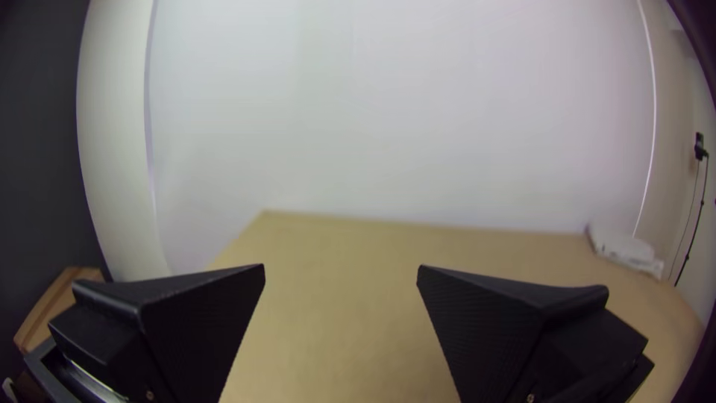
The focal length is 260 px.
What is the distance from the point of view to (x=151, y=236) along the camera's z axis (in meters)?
0.704

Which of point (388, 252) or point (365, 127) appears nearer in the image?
point (388, 252)

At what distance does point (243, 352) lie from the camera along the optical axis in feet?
0.788

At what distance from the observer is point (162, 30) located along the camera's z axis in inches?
18.84

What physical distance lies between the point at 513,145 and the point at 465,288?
605 mm

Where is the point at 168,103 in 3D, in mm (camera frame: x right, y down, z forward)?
(-476, -279, 550)

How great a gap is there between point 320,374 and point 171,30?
84.7 centimetres

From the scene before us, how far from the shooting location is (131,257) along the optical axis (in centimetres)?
76.1

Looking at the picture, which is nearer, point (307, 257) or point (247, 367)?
point (247, 367)

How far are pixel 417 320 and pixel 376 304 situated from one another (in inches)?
2.43

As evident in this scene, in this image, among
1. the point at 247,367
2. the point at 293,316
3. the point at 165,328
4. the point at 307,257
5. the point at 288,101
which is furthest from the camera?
the point at 288,101

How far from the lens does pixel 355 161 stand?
1.857 feet

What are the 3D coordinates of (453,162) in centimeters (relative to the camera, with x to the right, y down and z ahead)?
(25.6, -9.7, 54.6)

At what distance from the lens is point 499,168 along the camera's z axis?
53.6cm

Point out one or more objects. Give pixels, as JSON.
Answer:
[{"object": "shirt", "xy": [628, 249]}]

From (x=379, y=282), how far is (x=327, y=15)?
543mm

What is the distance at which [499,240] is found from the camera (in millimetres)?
518

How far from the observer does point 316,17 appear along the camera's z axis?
1.484 feet
